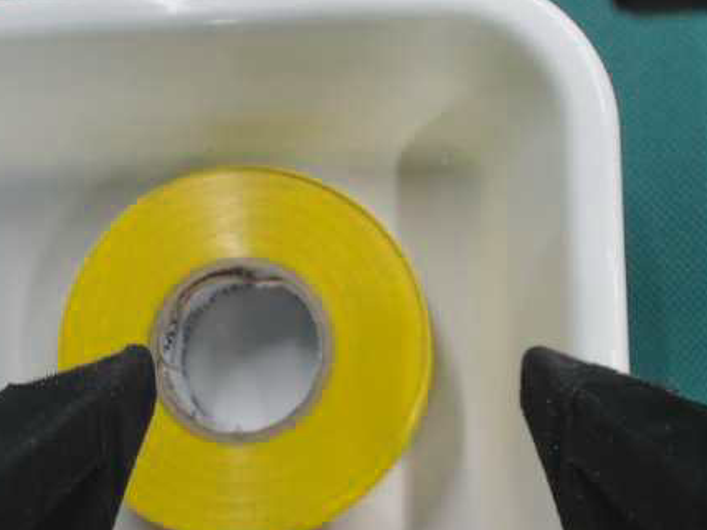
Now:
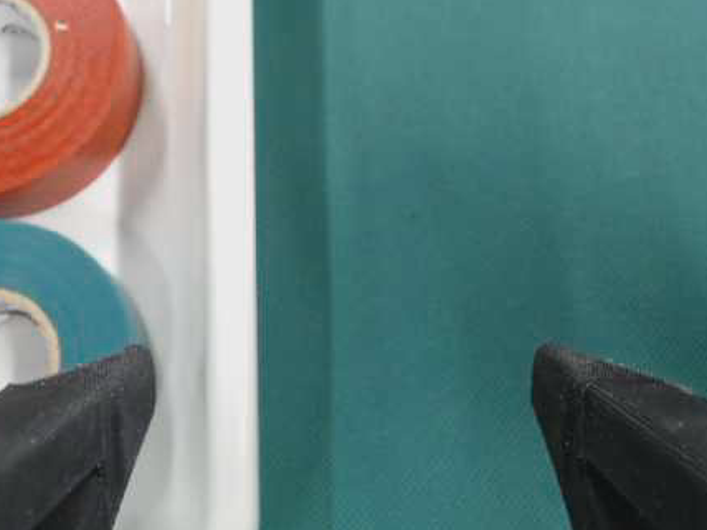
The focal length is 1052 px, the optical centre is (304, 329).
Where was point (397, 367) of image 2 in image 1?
out of view
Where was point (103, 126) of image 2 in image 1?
out of view
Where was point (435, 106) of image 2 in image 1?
out of view
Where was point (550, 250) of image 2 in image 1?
out of view
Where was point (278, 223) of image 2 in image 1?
out of view
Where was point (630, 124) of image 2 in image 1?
out of view
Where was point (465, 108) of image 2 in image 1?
out of view
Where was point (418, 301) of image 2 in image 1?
out of view
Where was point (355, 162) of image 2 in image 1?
out of view
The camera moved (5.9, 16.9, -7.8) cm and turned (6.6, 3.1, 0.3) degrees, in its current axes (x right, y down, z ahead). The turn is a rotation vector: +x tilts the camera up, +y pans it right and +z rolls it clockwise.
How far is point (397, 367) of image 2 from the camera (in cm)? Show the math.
Same point in image 1: out of view, so can't triangulate
Depth by eye ≈ 25.5 cm
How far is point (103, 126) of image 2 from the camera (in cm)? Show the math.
Same point in image 1: out of view, so can't triangulate
Depth by eye ≈ 25.7 cm
